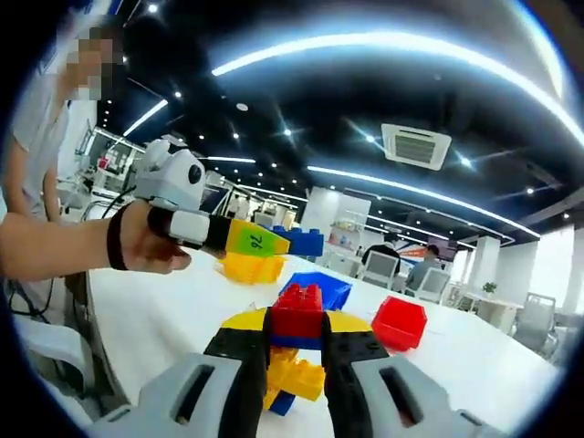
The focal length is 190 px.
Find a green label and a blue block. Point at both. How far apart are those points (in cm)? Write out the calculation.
Green label: pixel (254, 242), depth ~ 14.3 cm
Blue block: pixel (305, 244), depth ~ 15.9 cm
Offset in the image plane ~ 3.9 cm
Depth offset = 15.9 - 14.3 = 1.6 cm
Total distance = sqrt(offset in the image plane**2 + depth offset**2) = sqrt(3.9**2 + 1.6**2) = 4.2 cm
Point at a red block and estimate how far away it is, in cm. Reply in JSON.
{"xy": [297, 310], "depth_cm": 11.1}
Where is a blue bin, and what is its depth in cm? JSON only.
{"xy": [333, 296], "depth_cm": 36.8}
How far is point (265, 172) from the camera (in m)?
5.22
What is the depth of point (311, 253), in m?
0.16
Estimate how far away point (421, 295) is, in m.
1.92
